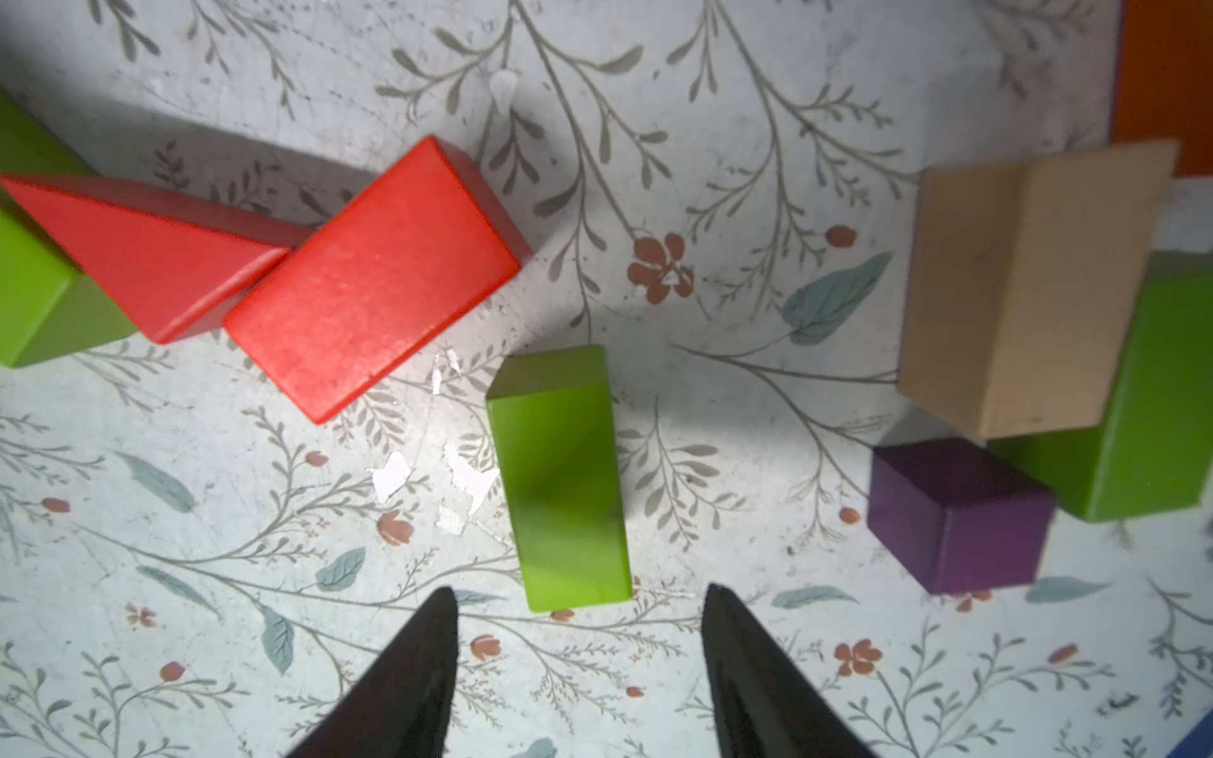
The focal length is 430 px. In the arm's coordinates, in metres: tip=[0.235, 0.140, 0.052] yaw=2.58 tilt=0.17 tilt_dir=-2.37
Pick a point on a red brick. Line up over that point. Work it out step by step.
Red brick: at (374, 275)
Spot straight below the gripper: (587, 561)
Error right in the image ~ -0.044 m
Error up in the image ~ 0.068 m
Image right, in the arm's axes = (cos(yaw), sin(yaw)) = (cos(2.58), sin(2.58)) = (-0.846, 0.533)
Image up, in the arm's axes = (-sin(yaw), cos(yaw)) = (-0.533, -0.846)
Move = error right * image right + error up * image up = -0.044 * (-0.846, 0.533) + 0.068 * (-0.533, -0.846) = (0.001, -0.081) m
Goal = tip + move = (0.235, 0.140) + (0.001, -0.081) = (0.236, 0.059) m
Distance to move = sqrt(0.001**2 + (-0.081)**2) = 0.081 m
Lined up before the move (within 0.02 m)? 0.081 >= 0.02, so no
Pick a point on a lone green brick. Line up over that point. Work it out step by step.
Lone green brick: at (558, 479)
Spot straight below the gripper: (587, 561)
Error right in the image ~ -0.007 m
Error up in the image ~ 0.023 m
Image right, in the arm's axes = (cos(yaw), sin(yaw)) = (cos(2.58), sin(2.58)) = (-0.846, 0.533)
Image up, in the arm's axes = (-sin(yaw), cos(yaw)) = (-0.533, -0.846)
Move = error right * image right + error up * image up = -0.007 * (-0.846, 0.533) + 0.023 * (-0.533, -0.846) = (-0.006, -0.023) m
Goal = tip + move = (0.235, 0.140) + (-0.006, -0.023) = (0.229, 0.117) m
Distance to move = sqrt((-0.006)**2 + (-0.023)**2) = 0.024 m
Lined up before the move (within 0.02 m)? 0.024 >= 0.02, so no
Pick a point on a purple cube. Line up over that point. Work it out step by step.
Purple cube: at (958, 518)
Spot straight below the gripper: (587, 561)
Error right in the image ~ 0.097 m
Error up in the image ~ 0.010 m
Image right, in the arm's axes = (cos(yaw), sin(yaw)) = (cos(2.58), sin(2.58)) = (-0.846, 0.533)
Image up, in the arm's axes = (-sin(yaw), cos(yaw)) = (-0.533, -0.846)
Move = error right * image right + error up * image up = 0.097 * (-0.846, 0.533) + 0.010 * (-0.533, -0.846) = (-0.087, 0.043) m
Goal = tip + move = (0.235, 0.140) + (-0.087, 0.043) = (0.148, 0.183) m
Distance to move = sqrt((-0.087)**2 + 0.043**2) = 0.097 m
Lined up before the move (within 0.02 m)? 0.097 >= 0.02, so no
